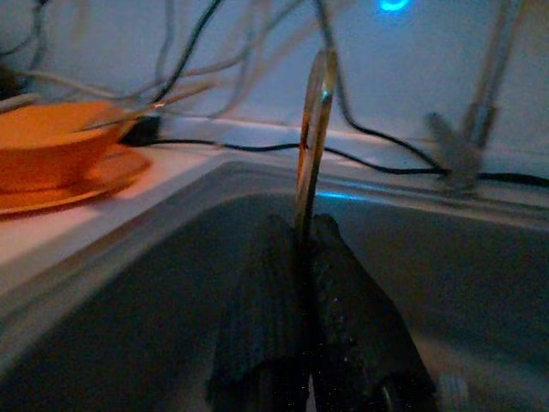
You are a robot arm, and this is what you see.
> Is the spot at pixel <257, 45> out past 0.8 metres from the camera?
no
